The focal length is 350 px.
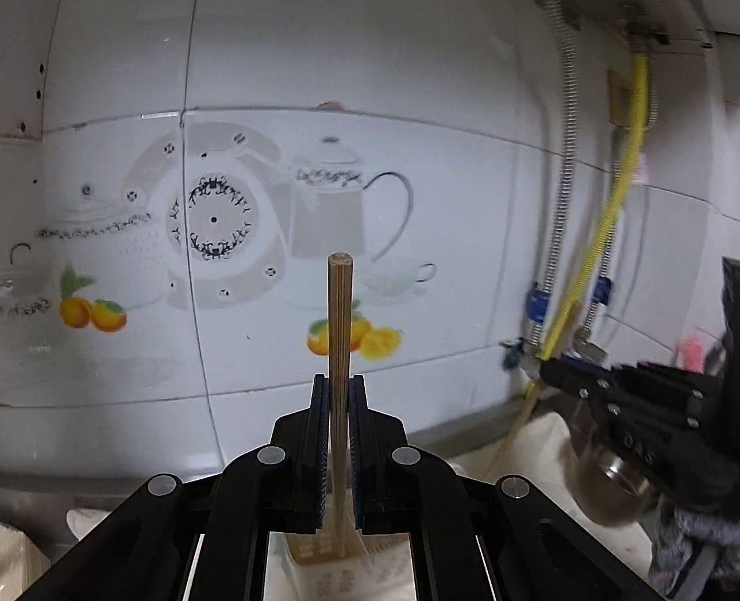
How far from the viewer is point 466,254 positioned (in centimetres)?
36.6

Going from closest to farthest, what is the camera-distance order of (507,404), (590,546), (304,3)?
(590,546)
(304,3)
(507,404)

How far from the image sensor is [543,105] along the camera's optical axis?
34.3 cm

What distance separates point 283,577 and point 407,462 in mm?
386

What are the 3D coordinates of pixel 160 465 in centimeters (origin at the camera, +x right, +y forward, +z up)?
(-22.5, 30.6, -18.4)

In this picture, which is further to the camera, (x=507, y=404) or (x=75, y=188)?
(x=507, y=404)

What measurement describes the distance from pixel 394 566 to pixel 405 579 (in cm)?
7.3

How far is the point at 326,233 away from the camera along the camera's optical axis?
29.5cm

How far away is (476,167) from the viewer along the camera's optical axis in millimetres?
333

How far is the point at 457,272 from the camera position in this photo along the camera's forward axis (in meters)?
0.369

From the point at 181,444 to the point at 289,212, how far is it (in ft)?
0.853

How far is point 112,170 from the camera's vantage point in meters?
0.201

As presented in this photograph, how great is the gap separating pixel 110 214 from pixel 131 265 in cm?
4.5

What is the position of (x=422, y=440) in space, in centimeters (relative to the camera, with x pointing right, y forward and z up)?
(7.0, 42.8, -18.0)

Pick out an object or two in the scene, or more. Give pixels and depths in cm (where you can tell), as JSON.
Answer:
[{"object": "pale printed cloth", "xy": [538, 442], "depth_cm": 51.5}, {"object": "cream perforated plastic utensil holder", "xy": [336, 580], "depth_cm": 24.8}, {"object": "round wooden chopstick", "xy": [339, 322]}]

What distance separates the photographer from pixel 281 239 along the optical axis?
0.280 m

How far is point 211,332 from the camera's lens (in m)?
0.283

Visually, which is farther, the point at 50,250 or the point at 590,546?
the point at 50,250
